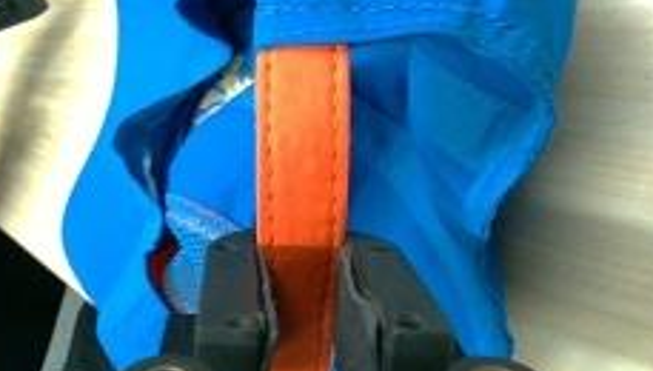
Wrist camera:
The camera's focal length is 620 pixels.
<question>From the camera, how far is pixel (634, 138)? (Unit: mm)</question>
<answer>139 millimetres.</answer>
<question>From the camera, how far is pixel (49, 186)? (Unit: mm)</question>
<answer>346 millimetres.</answer>
<question>From the camera, how far is pixel (4, 198)? (Unit: mm)</question>
<answer>395 millimetres.</answer>
<question>From the camera, how far is pixel (158, 121)? (Unit: mm)</question>
<answer>230 millimetres.</answer>
<question>From the camera, how far is pixel (41, 169)? (Unit: mm)</question>
<answer>360 millimetres.</answer>
<question>From the camera, how far is pixel (637, 266)? (Unit: mm)</question>
<answer>133 millimetres.</answer>
<question>Give me the range from the camera to pixel (249, 343). (Unit: mm)</question>
<answer>74 millimetres.</answer>
<question>Length of the straight line joining pixel (634, 138) and pixel (637, 266)? (Unit: mm)</question>
<answer>27 millimetres.</answer>
